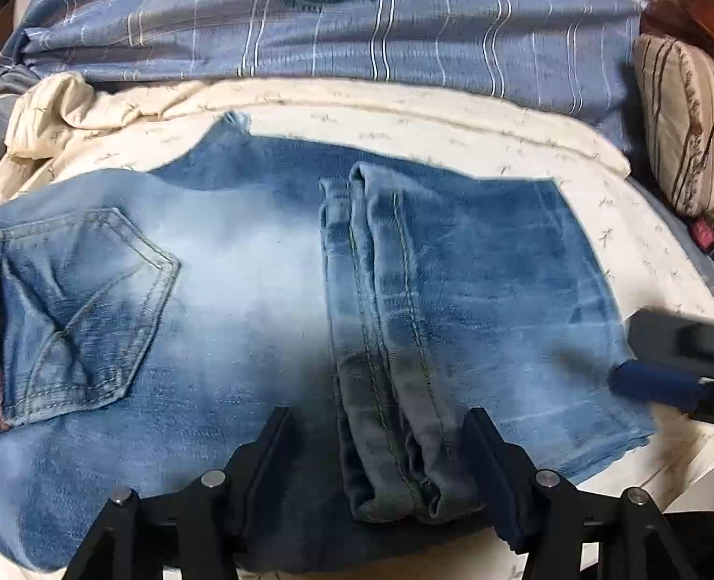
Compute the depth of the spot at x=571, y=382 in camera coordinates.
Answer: 5.2 inches
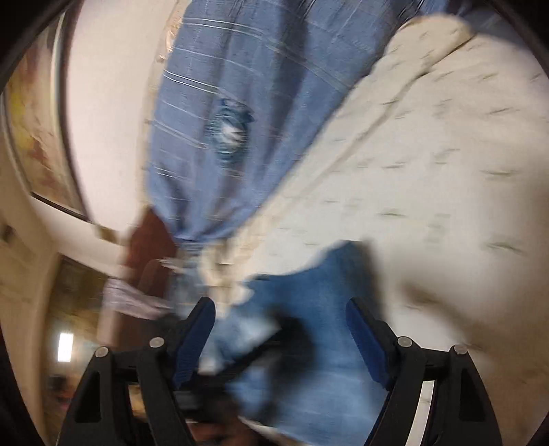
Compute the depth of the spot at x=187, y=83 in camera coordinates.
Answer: 14.5 inches
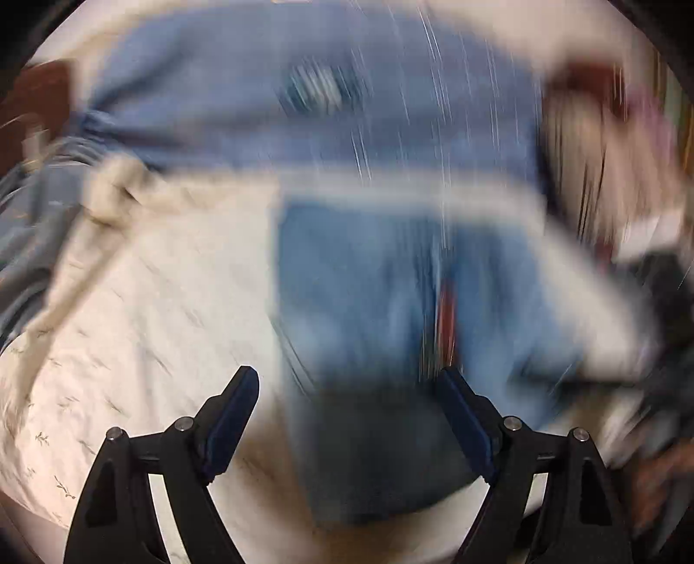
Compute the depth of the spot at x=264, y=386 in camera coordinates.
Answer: 6.6 inches
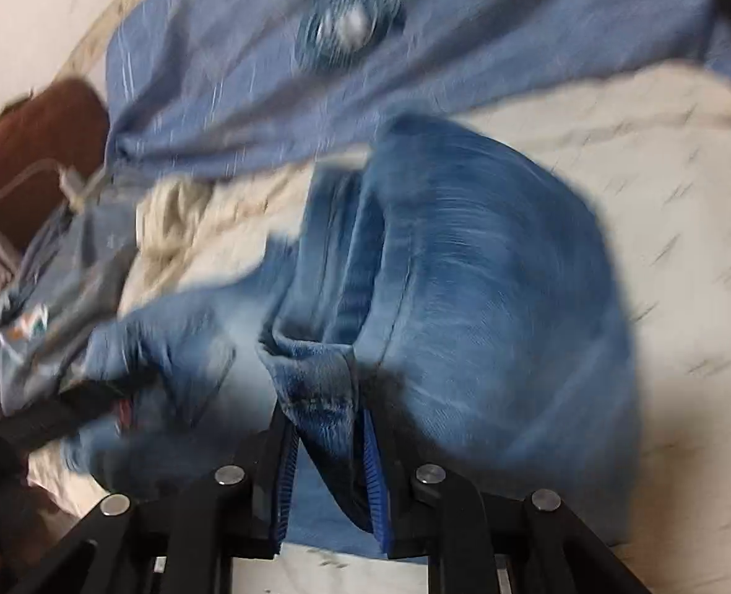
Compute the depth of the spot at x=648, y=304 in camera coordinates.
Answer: 6.7 inches
